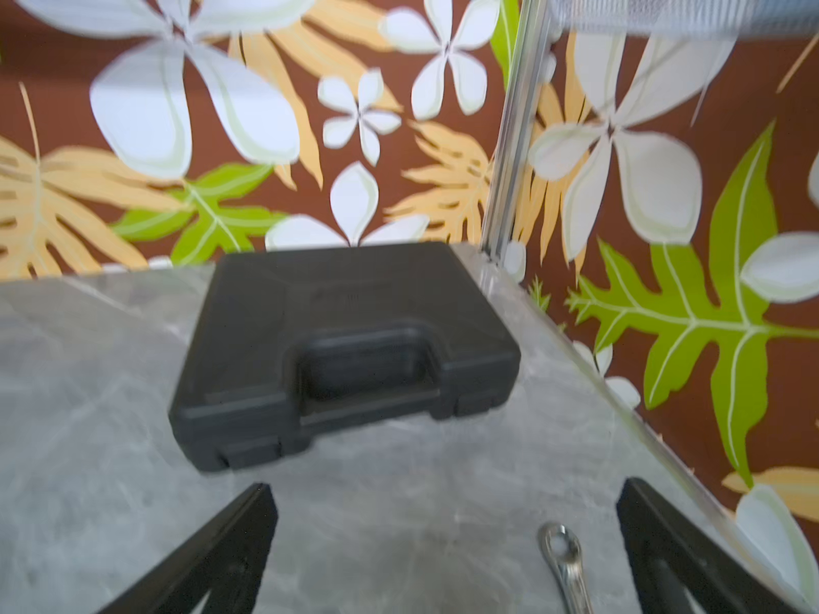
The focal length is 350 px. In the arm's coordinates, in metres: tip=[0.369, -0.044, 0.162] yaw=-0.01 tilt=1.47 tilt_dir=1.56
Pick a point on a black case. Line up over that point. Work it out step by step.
Black case: pixel (344, 340)
Spot straight below the gripper: below the picture
Gap right in the picture ≈ -0.066 m
Gap up in the picture ≈ 0.144 m
Picture right, in the arm's axes = (cos(yaw), sin(yaw)) = (cos(-0.01), sin(-0.01)) = (1.000, -0.010)
Picture up, in the arm's axes = (-sin(yaw), cos(yaw)) = (0.010, 1.000)
Move = gap right × picture right + gap up × picture up = -0.066 × (1.000, -0.010) + 0.144 × (0.010, 1.000) = (-0.065, 0.145) m
New position = tip + move = (0.369, -0.044) + (-0.065, 0.145) = (0.304, 0.101) m
Length of the move = √((-0.065)² + 0.145²) = 0.159 m
Already lined up (within 0.02 m)? 0.159 ≥ 0.02, so no
